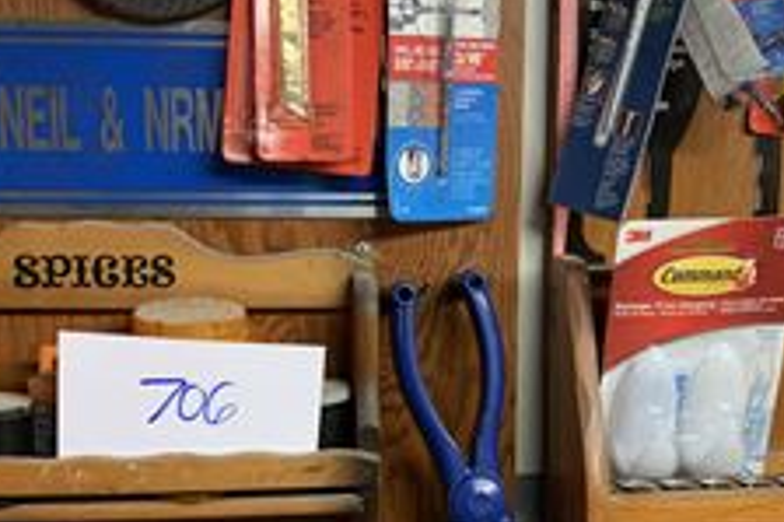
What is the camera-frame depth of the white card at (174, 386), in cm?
79.0
